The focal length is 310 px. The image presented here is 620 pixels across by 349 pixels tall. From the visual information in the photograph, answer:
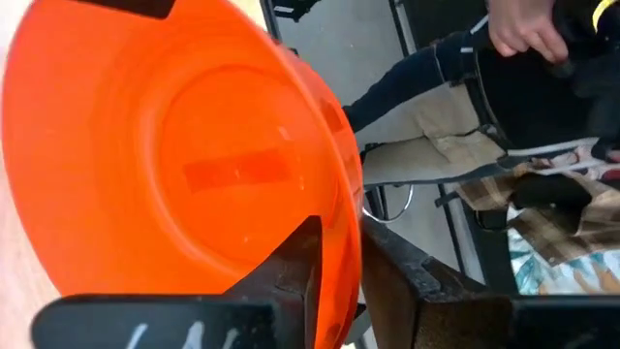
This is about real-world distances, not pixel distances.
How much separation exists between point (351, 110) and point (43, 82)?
2.490 feet

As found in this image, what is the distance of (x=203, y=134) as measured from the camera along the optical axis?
158 mm

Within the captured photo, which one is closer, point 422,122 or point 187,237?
point 187,237

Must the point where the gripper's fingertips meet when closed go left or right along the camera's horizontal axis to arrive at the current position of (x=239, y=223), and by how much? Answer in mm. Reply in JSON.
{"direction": "left", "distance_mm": 48}

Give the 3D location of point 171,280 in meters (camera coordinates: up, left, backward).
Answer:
(-0.053, 0.072, -0.160)

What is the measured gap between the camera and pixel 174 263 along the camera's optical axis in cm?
16.4

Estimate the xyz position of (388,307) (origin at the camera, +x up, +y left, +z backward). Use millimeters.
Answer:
(-32, -18, -76)

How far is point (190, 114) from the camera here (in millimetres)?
156

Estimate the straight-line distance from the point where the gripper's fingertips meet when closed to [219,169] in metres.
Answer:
0.08

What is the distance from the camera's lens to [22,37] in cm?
11.9

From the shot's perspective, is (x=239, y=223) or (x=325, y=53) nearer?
(x=239, y=223)

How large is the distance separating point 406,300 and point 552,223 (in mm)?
1040

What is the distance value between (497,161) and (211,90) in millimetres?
709

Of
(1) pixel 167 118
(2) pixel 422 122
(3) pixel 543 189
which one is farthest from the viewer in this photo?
(3) pixel 543 189

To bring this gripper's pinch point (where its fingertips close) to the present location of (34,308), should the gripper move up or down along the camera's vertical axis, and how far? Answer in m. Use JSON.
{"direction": "down", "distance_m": 0.082}

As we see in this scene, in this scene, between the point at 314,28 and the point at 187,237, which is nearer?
the point at 187,237

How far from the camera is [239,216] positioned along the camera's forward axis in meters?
0.16

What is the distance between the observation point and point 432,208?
1.87m

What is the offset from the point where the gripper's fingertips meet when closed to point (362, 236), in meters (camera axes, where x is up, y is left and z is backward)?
(0.001, -0.005, 0.015)

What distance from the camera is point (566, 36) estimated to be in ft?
1.40

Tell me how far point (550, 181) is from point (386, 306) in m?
1.03

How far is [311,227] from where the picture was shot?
96mm

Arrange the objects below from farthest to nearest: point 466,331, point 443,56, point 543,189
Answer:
1. point 543,189
2. point 443,56
3. point 466,331

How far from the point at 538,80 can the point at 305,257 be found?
644 mm

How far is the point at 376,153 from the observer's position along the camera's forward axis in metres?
0.89

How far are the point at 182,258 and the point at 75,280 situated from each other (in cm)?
4.7

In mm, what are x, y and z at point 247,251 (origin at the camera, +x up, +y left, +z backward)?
(-39, 34, -164)
